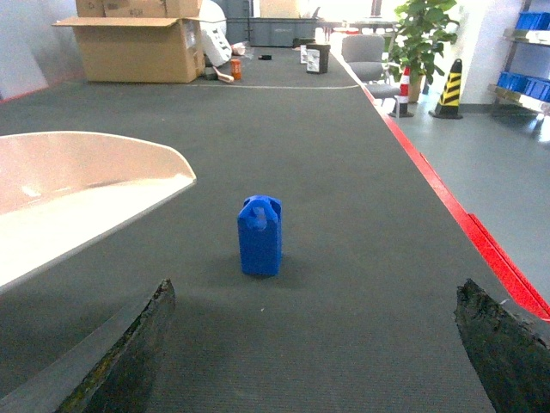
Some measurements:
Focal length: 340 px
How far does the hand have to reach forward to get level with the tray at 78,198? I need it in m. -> ~0.226 meters
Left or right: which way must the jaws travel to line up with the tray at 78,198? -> Left
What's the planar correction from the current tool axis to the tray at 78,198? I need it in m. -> Left by 0.216 meters, down by 0.088 meters
